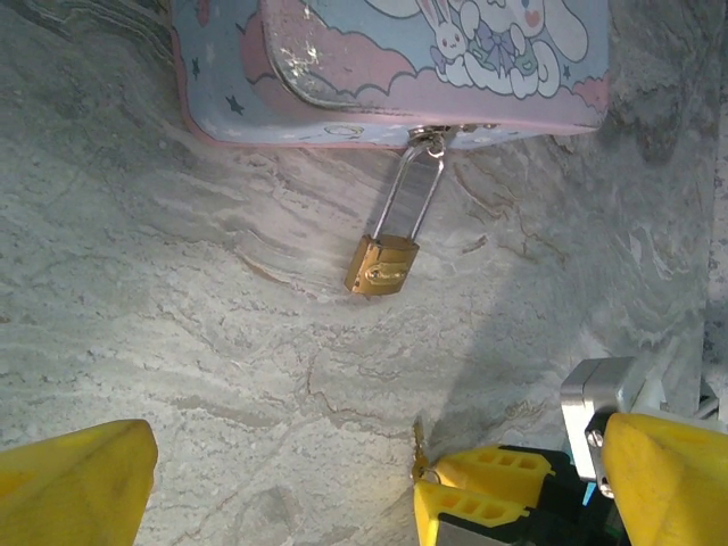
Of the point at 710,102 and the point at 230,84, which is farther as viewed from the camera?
the point at 710,102

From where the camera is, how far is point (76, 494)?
0.069 m

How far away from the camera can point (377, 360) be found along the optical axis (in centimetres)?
22.8

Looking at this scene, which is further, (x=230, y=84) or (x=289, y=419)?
(x=289, y=419)

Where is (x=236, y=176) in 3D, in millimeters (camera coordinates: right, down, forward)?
(-49, -38, 175)

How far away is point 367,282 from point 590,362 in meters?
0.095

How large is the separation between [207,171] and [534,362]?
254 mm

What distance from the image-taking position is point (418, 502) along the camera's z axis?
0.192m

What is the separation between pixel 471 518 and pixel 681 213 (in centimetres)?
47.3

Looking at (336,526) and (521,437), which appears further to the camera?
(521,437)

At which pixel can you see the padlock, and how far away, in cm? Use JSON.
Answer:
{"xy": [382, 264], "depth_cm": 20.1}

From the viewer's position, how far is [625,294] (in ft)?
1.318

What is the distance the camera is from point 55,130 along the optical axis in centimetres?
13.6

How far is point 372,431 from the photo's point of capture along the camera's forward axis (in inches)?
9.03

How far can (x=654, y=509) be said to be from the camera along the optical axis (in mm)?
77

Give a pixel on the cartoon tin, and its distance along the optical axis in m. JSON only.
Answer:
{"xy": [340, 68], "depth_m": 0.114}

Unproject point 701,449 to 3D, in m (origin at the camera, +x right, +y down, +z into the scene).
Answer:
(0.056, 0.029, 0.073)

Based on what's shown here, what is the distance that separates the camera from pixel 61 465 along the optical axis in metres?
0.069

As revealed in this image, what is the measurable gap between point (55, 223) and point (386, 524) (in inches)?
8.30
